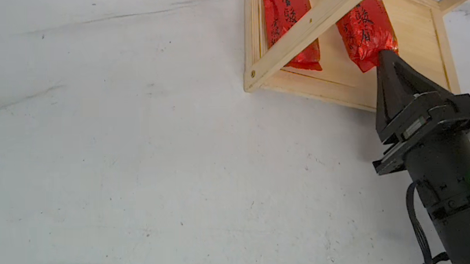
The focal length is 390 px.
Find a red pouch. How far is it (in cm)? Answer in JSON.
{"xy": [366, 30], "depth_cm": 40.4}
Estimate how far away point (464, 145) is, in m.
0.305
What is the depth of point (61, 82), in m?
0.309
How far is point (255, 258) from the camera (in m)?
0.327
